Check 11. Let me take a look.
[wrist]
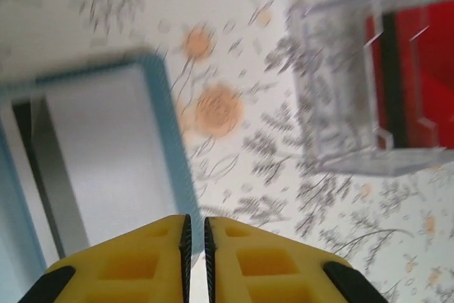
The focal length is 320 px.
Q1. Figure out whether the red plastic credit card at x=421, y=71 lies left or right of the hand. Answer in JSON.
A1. {"value": "right"}

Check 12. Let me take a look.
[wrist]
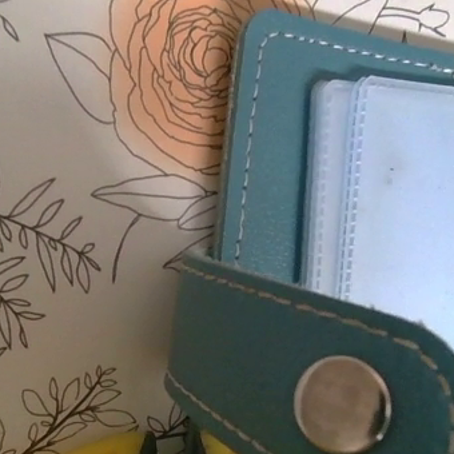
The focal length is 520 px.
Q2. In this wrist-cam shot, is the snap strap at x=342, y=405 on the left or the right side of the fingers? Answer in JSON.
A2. {"value": "right"}

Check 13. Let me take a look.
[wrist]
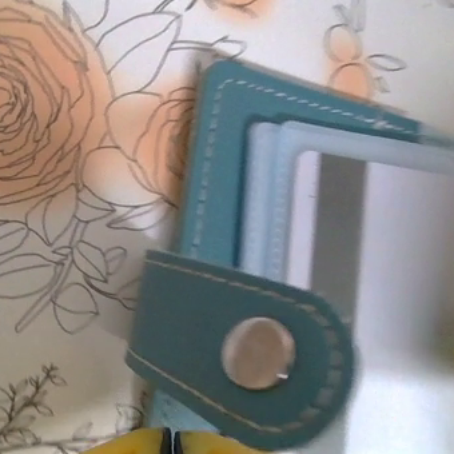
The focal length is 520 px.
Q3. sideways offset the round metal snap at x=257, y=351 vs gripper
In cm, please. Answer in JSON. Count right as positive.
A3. {"right_cm": 1}

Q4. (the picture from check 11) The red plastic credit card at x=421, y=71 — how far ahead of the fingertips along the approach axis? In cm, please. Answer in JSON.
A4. {"value_cm": 11}

